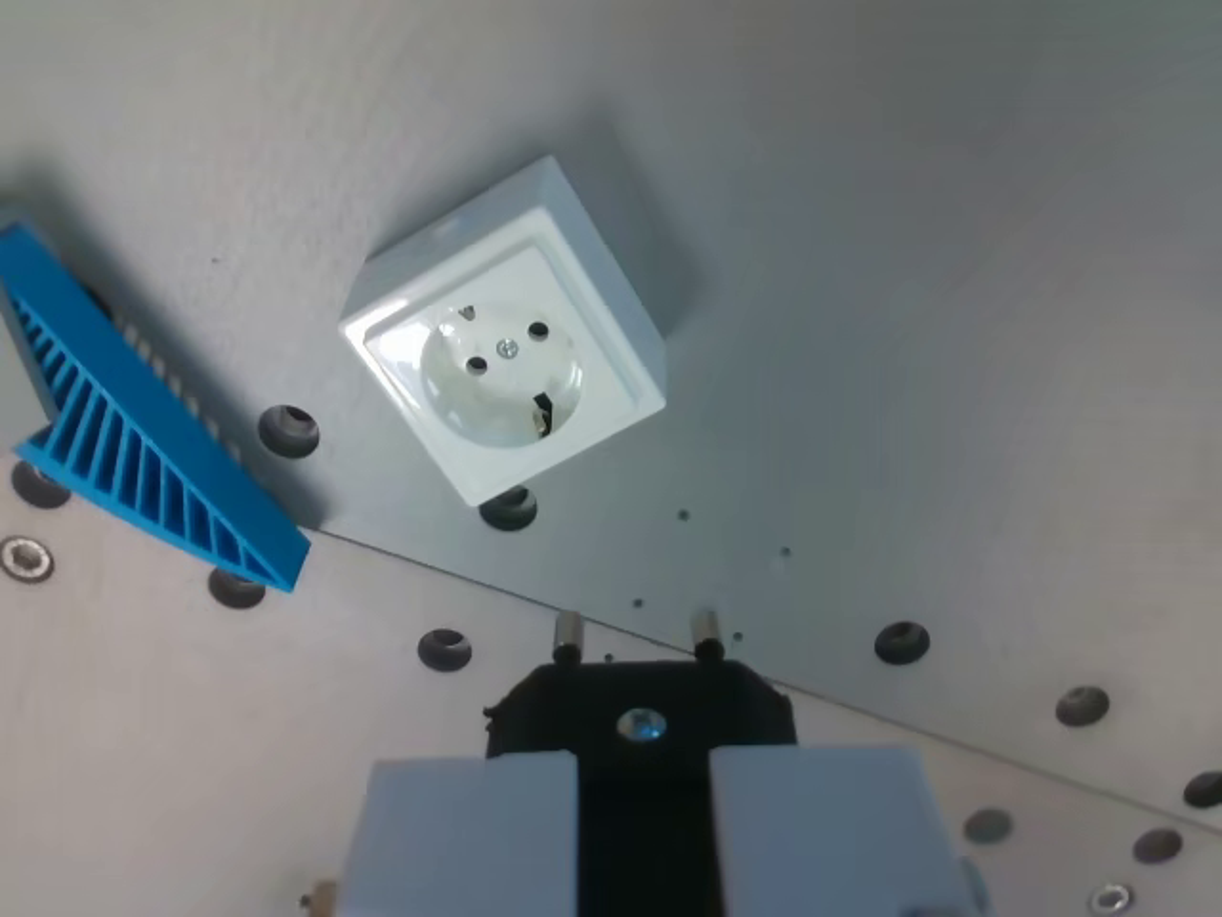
Can I get the width of the white square plastic socket at x=516, y=348? Roughly is fine.
~69 millimetres.

From this vantage point, how far off is the white square plastic socket at x=516, y=348? Roughly is fine.
~302 millimetres.

